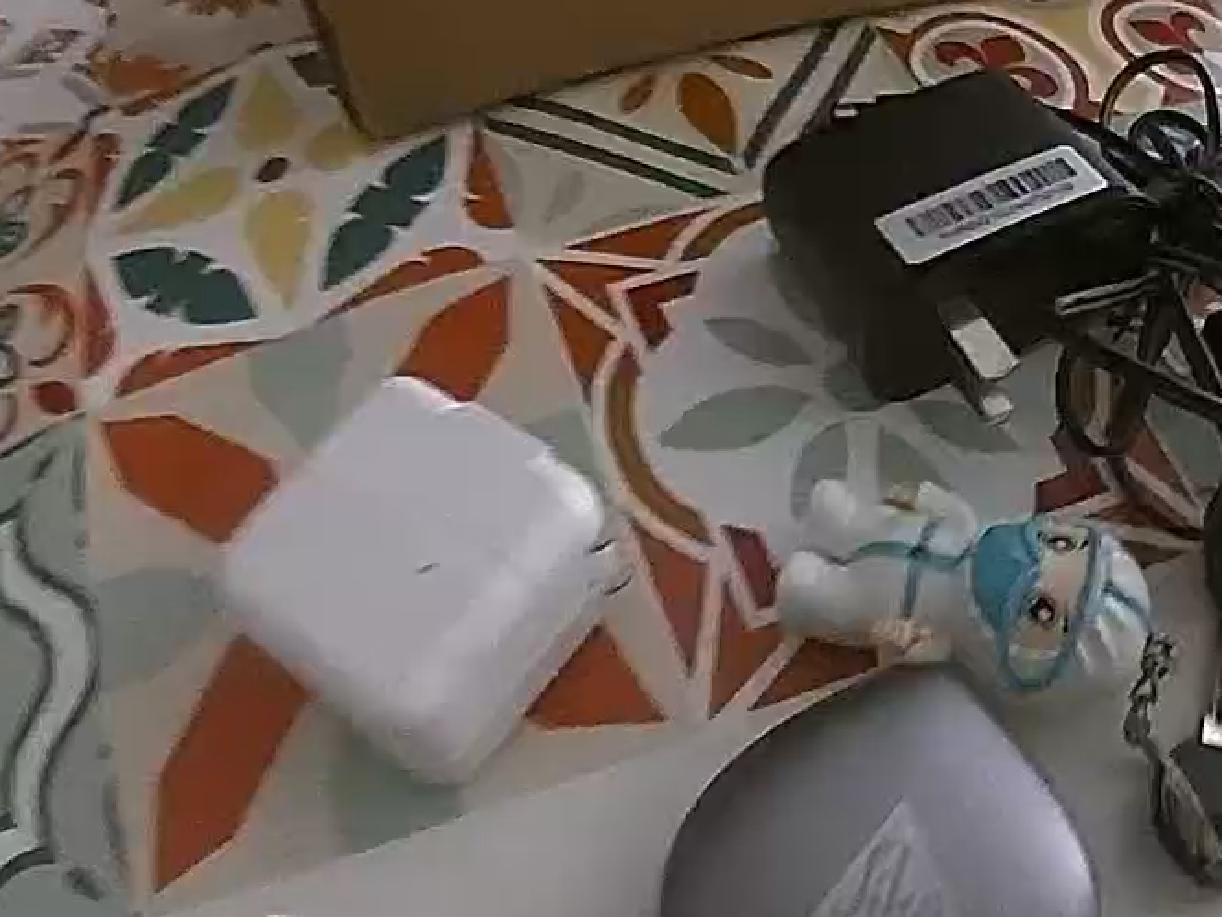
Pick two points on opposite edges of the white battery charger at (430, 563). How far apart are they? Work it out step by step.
Actual size ≈ 4.5 cm
Endpoints: (319, 696), (535, 438)
Size in the image = √((535 − 319)² + (696 − 438)²) = 336 px
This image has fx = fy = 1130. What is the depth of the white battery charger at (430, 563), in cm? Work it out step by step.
Distance from the camera = focal length × actual size ÷ size in the image = 1130 × 4.5 ÷ 336 = 15.1 cm
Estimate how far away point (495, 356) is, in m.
0.190
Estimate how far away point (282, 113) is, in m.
0.221
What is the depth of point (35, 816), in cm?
15.5
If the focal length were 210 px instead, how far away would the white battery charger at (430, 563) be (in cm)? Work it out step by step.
Distance from the camera = focal length × actual size ÷ size in the image = 210 × 4.5 ÷ 336 = 2.8 cm
